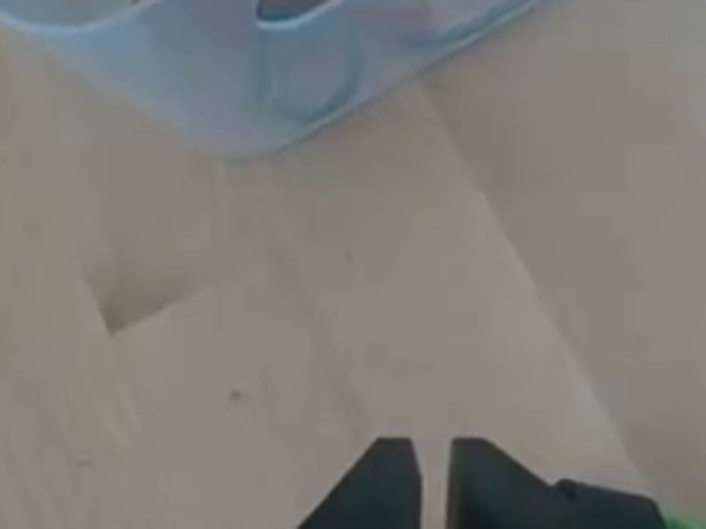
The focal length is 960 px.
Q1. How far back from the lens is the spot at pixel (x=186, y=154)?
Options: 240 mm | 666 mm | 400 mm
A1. 240 mm

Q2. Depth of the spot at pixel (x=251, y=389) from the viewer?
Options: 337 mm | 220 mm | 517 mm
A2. 220 mm

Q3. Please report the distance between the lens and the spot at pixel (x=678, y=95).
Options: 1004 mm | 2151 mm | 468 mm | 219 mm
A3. 219 mm

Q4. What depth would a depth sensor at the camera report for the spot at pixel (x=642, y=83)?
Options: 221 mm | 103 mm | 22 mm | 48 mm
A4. 221 mm

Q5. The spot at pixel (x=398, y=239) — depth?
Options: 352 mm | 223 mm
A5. 223 mm

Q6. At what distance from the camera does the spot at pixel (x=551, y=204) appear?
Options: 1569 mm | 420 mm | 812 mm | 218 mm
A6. 218 mm

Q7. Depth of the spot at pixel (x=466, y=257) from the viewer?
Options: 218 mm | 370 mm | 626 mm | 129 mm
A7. 218 mm

